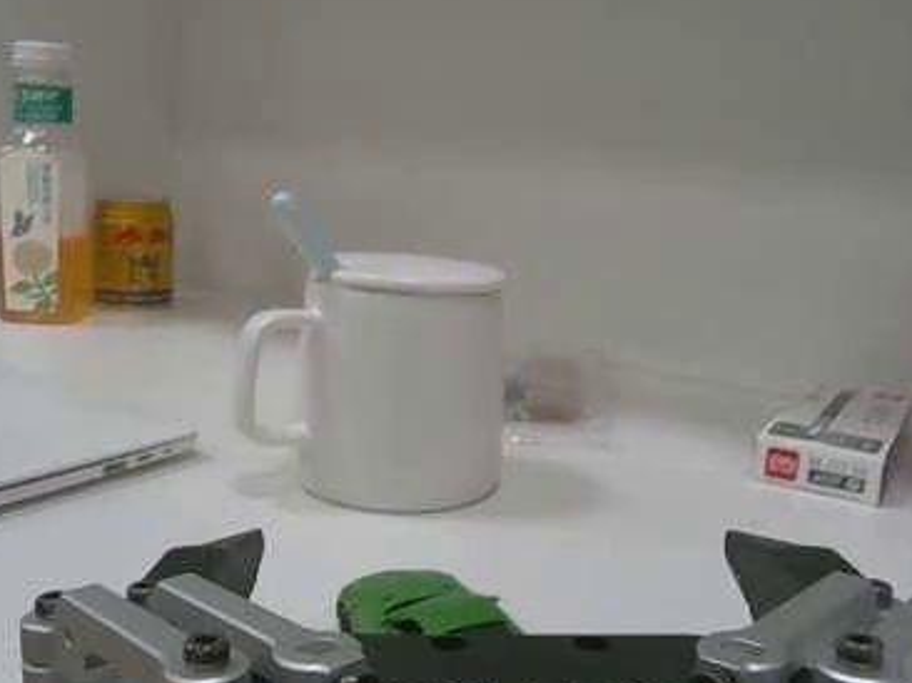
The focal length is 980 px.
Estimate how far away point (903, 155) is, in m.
0.579
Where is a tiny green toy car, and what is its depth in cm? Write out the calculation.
Location: (424, 604)
Edge pixels: (337, 605), (499, 601)
Span in the image = √((499 − 337)² + (605 − 601)²) = 162 px
Physical span ≈ 5.0 cm
Distance = focal length × physical span / span in the image = 980 × 5.0 / 162 = 30.2 cm
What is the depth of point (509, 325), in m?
0.745
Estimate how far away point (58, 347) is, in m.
0.649
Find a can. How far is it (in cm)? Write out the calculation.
Location: (128, 250)
Edge pixels: (134, 200), (134, 305)
Span in the image = 305 − 200 = 105 px
Physical span ≈ 8.3 cm
Distance = focal length × physical span / span in the image = 980 × 8.3 / 105 = 77.5 cm
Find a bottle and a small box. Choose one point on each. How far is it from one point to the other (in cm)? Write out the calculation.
Bottle: at (41, 183), depth ≈ 69.4 cm
Small box: at (833, 444), depth ≈ 45.2 cm
Gap across the image ≈ 49.4 cm
Depth gap = 69.4 − 45.2 = 24.2 cm
Total distance = √(gap across the image² + depth gap²) = √(49.4² + 24.2²) = 55.0 cm
